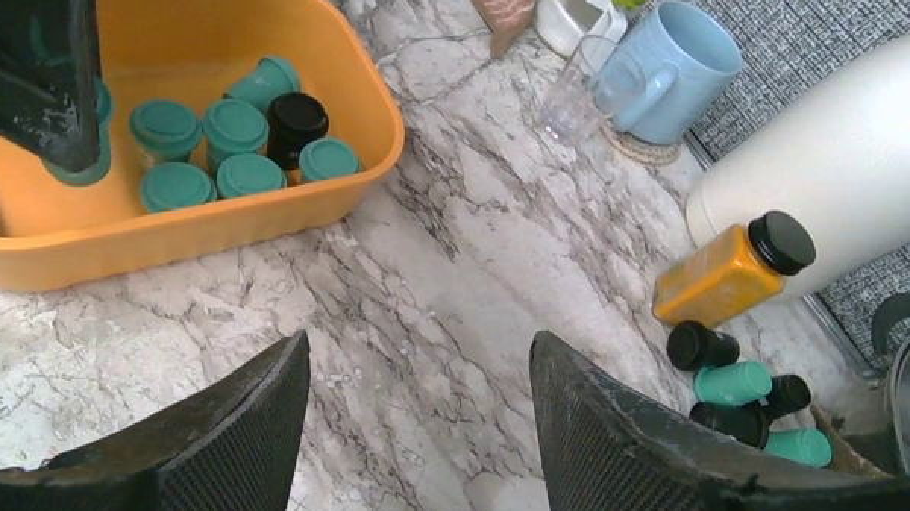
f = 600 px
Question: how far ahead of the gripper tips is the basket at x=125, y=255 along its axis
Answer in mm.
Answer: Roughly 107 mm

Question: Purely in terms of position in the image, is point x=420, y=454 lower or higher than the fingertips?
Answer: Lower

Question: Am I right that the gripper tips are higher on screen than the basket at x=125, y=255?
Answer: No

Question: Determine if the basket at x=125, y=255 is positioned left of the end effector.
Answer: Yes

